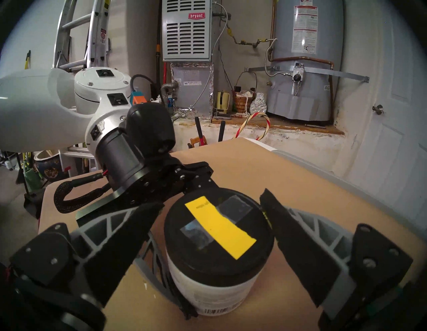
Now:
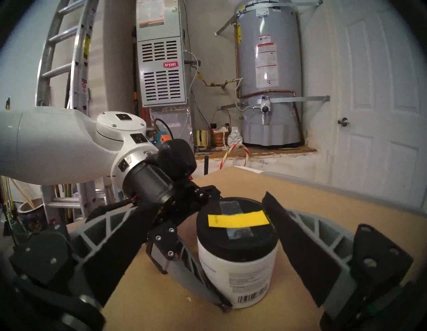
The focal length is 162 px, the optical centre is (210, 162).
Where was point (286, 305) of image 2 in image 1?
[246, 319]
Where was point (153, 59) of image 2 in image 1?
[178, 9]
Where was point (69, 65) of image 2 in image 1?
[89, 15]
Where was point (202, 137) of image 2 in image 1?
[223, 100]
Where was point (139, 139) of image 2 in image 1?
[117, 100]
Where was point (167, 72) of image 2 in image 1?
[192, 24]
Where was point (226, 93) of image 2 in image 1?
[256, 53]
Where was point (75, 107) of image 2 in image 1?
[92, 58]
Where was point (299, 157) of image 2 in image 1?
[324, 138]
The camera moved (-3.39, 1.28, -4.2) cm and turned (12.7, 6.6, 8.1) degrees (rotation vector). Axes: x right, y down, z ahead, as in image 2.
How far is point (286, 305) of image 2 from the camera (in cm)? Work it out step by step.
Same point in image 1: (246, 319)
Lens distortion: too large to triangulate
Estimated depth ≈ 12.7 cm
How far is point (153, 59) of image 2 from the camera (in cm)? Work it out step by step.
Same point in image 1: (178, 9)
Lens distortion: too large to triangulate
Estimated depth ≈ 115.5 cm
